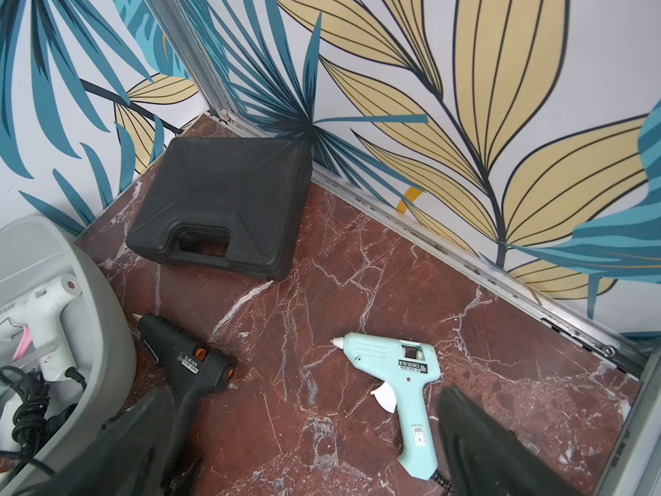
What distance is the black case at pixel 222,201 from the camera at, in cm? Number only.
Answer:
36.2
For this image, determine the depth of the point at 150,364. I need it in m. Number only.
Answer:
0.355
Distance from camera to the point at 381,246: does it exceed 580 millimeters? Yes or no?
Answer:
no
